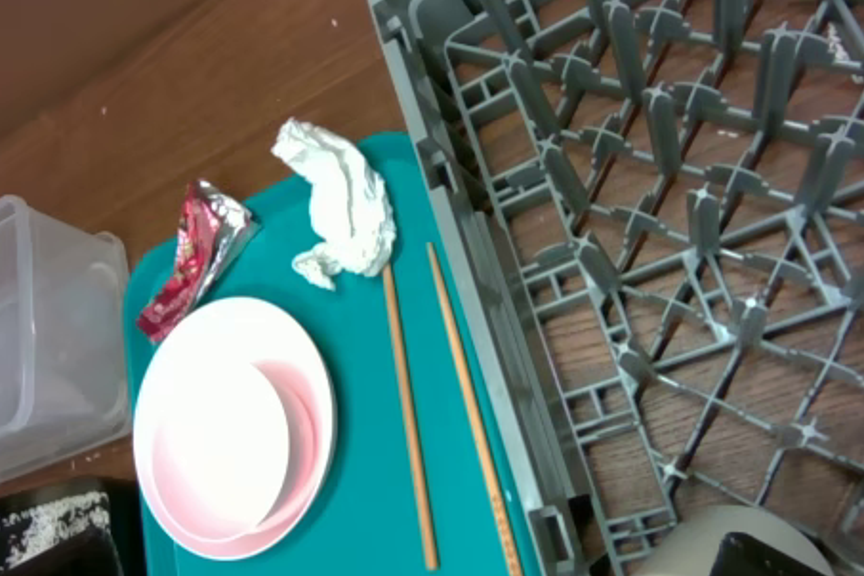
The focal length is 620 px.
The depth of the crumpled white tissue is 42.0 cm.
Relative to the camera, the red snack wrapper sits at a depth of 47.2 cm.
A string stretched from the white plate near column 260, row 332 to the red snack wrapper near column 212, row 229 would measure 9.3 cm.
